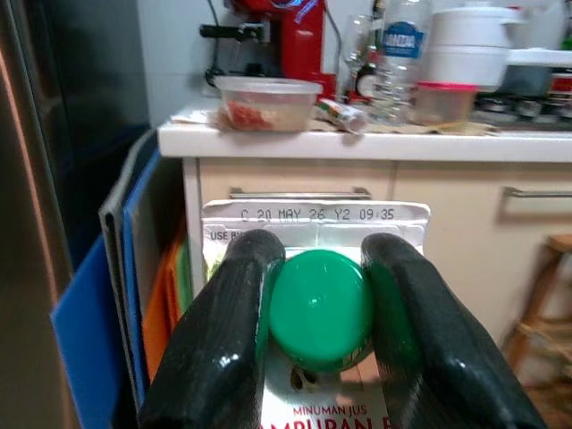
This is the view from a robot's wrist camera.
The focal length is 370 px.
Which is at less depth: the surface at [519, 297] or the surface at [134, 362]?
The surface at [134, 362]
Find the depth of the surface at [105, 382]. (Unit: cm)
46.3 centimeters
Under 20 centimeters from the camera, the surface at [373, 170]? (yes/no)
No
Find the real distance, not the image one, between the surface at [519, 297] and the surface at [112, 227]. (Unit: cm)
72.4 centimeters
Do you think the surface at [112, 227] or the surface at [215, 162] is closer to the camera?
The surface at [112, 227]
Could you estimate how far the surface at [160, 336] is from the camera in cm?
51.0 centimeters
